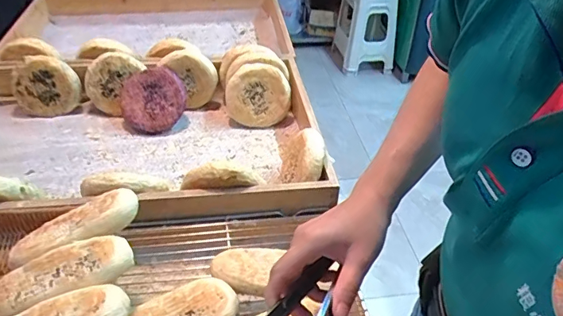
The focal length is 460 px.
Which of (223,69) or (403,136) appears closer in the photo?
(403,136)

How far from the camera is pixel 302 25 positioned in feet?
9.121

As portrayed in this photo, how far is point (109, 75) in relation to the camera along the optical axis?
0.902m

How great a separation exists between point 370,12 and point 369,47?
203 mm

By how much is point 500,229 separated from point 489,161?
0.122ft

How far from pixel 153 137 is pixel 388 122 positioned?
1.945 m

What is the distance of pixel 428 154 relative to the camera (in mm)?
468

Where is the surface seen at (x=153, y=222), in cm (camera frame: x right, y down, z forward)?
(-17.2, 8.7, 62.3)

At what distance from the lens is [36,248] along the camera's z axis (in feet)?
1.713

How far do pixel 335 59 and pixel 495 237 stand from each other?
2616 millimetres

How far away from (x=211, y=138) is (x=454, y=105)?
596mm

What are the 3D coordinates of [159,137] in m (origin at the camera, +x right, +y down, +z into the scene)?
(-0.225, -0.037, 0.852)

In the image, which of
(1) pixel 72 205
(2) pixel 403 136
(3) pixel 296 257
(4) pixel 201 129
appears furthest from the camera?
(4) pixel 201 129

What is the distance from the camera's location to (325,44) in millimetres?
2815

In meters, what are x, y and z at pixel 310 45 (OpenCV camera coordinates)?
(0.170, -0.661, 2.719)

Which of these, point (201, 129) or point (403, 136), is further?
point (201, 129)

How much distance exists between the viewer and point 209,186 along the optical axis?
625 mm

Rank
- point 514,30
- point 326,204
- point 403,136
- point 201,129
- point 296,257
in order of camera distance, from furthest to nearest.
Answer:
point 201,129
point 326,204
point 403,136
point 296,257
point 514,30

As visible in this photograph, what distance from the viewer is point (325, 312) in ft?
1.277

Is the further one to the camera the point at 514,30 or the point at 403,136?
the point at 403,136

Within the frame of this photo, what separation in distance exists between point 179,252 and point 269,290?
8.85 inches

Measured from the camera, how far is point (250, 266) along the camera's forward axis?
0.539m

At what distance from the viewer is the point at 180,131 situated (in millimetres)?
865
